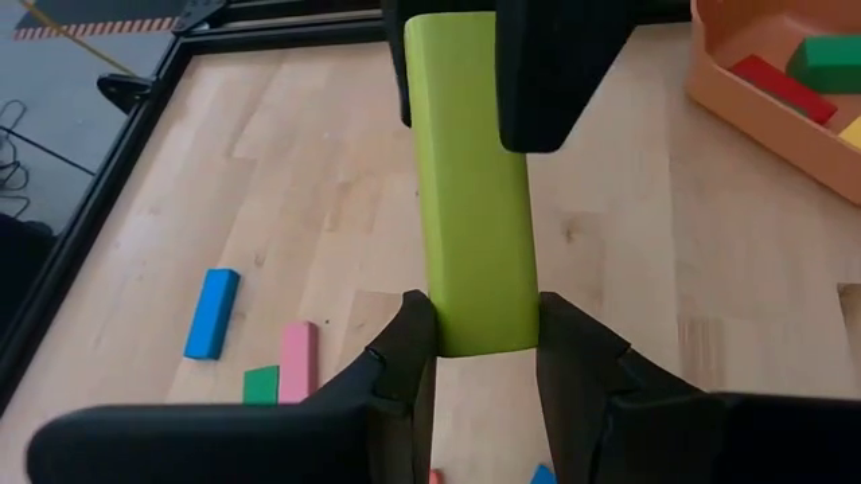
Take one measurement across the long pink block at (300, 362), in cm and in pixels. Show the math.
Physical size ≈ 2.6 cm
Endpoints: (281, 362), (316, 362)
Apparent size = 316 − 281 = 35 px
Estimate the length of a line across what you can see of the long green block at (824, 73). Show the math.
Physical size ≈ 4.1 cm
Endpoints: (824, 36), (824, 93)
Apparent size = 93 − 36 = 57 px
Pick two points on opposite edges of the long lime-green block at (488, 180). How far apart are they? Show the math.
Physical size ≈ 2.4 cm
Endpoints: (420, 187), (527, 177)
Apparent size = √((527 − 420)² + (187 − 177)²) = 107 px
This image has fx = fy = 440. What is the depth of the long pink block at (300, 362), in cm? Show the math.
Distance from the camera = focal length × physical size / apparent size = 440 × 2.6 / 35 = 32.7 cm
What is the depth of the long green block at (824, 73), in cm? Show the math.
Distance from the camera = focal length × physical size / apparent size = 440 × 4.1 / 57 = 31.6 cm
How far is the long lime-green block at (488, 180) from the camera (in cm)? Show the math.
Distance from the camera = focal length × physical size / apparent size = 440 × 2.4 / 107 = 9.9 cm
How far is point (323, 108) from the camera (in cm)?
45.3
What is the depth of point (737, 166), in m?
0.329
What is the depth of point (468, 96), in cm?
9.7
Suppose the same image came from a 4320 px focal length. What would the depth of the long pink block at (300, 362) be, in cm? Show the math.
Distance from the camera = focal length × physical size / apparent size = 4320 × 2.6 / 35 = 320.9 cm
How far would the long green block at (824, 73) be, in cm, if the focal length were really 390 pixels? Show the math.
Distance from the camera = focal length × physical size / apparent size = 390 × 4.1 / 57 = 28.1 cm
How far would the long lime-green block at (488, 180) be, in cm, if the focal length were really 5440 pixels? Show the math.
Distance from the camera = focal length × physical size / apparent size = 5440 × 2.4 / 107 = 122.0 cm
